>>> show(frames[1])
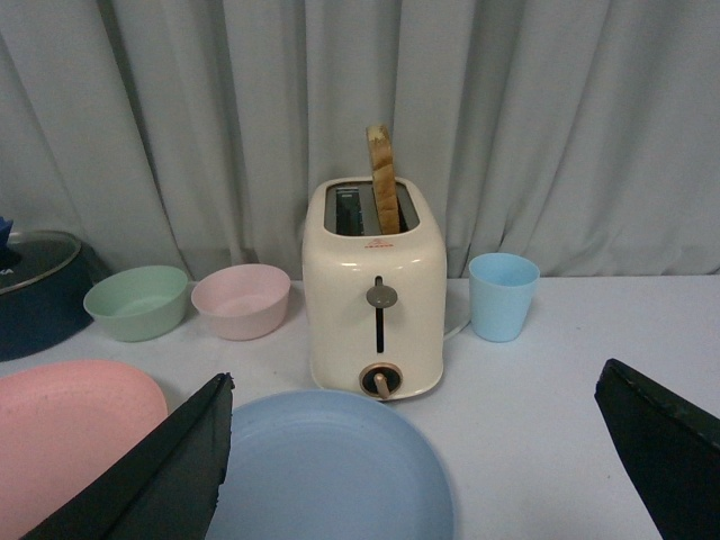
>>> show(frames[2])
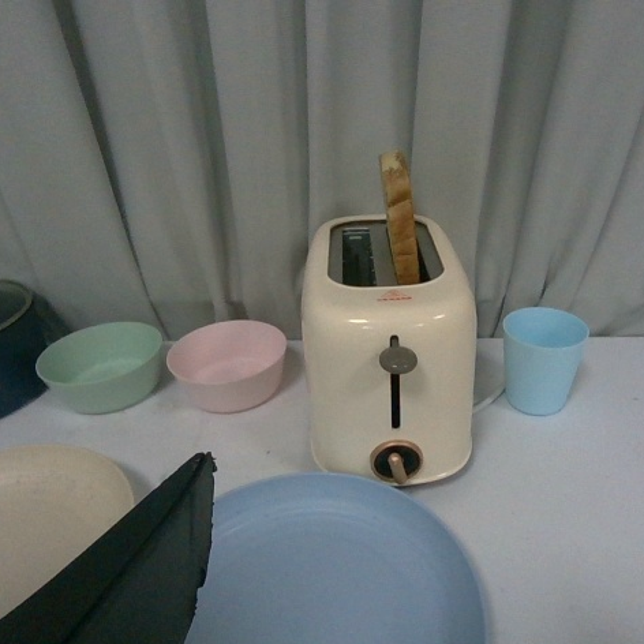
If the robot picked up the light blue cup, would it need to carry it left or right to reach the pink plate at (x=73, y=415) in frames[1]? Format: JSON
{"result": "left"}
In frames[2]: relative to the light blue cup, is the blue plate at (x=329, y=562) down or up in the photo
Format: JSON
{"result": "down"}
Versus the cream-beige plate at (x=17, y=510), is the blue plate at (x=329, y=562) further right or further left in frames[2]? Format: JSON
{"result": "right"}
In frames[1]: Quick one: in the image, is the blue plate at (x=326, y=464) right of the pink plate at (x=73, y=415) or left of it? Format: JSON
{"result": "right"}
